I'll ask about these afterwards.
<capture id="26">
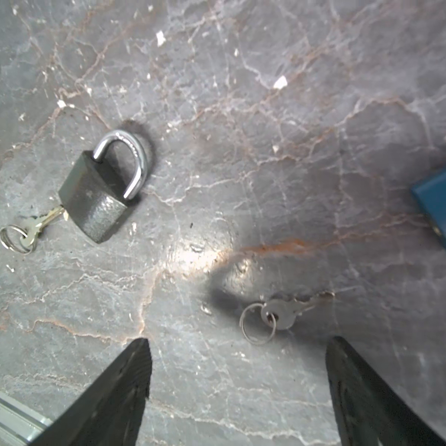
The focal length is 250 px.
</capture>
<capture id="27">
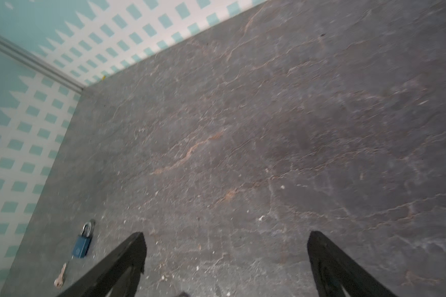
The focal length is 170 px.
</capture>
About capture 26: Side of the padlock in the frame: left.
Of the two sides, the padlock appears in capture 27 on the left.
